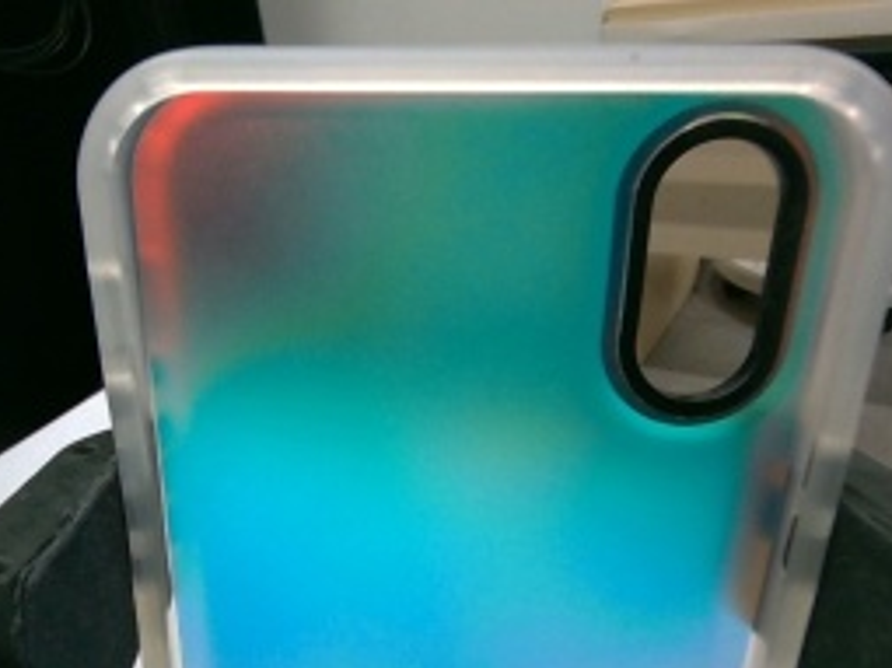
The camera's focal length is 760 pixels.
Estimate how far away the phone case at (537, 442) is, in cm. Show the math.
Physical size ≈ 7.6 cm
Endpoints: (117, 442), (851, 442)
Apparent size = 851 − 117 = 734 px
Distance = focal length × physical size ÷ apparent size = 760 × 7.6 ÷ 734 = 7.9 cm
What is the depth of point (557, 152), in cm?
6.8
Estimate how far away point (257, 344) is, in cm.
7.6
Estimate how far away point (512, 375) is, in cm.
7.7
